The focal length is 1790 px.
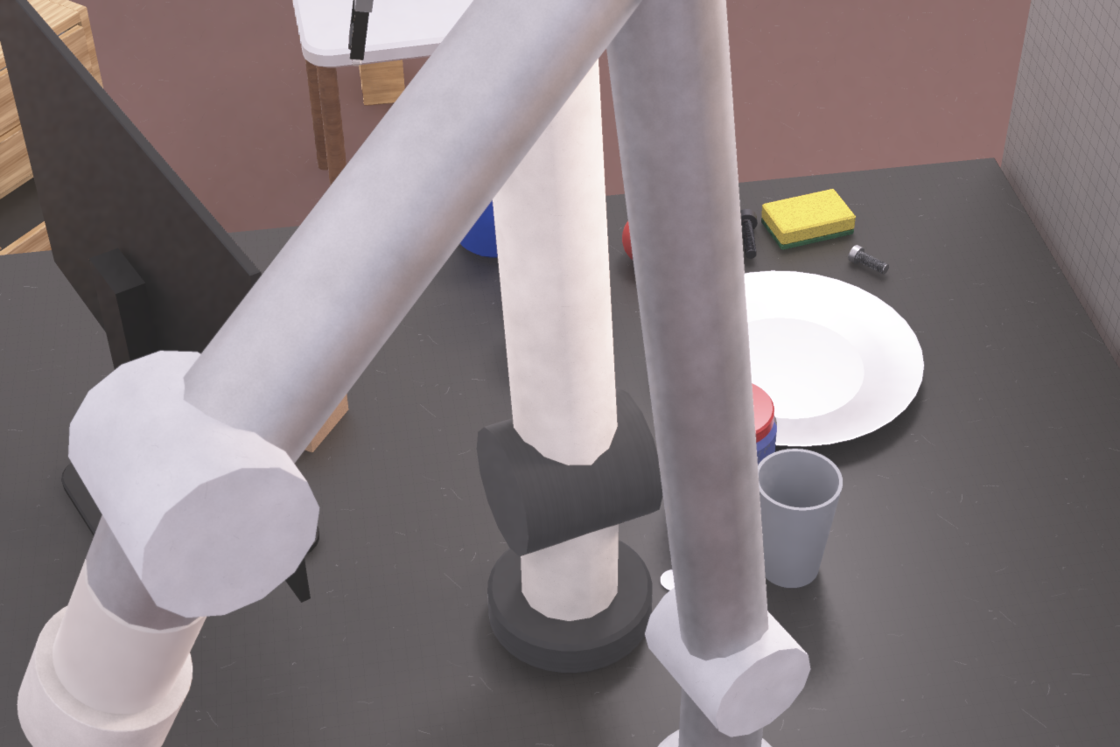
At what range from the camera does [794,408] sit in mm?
1703

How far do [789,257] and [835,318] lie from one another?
0.117 metres

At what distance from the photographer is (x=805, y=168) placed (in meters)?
3.098

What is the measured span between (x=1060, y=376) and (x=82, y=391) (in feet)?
3.108

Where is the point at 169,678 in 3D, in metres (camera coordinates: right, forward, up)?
(-0.185, 0.850, -0.144)

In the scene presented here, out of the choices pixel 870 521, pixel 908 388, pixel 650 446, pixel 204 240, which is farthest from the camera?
pixel 908 388

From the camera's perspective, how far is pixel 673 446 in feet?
3.517

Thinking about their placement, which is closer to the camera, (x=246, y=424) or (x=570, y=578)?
(x=246, y=424)

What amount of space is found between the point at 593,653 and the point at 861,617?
0.235 m

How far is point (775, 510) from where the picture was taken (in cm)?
147.0

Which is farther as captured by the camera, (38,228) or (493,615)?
(38,228)

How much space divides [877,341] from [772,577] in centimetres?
33.5

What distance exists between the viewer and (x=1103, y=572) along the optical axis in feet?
5.075

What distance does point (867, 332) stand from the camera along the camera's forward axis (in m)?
1.777

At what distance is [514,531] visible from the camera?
1.389m

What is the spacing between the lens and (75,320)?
182.0 cm

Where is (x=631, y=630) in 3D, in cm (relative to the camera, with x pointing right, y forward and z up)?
(5.8, 146.3, -20.9)
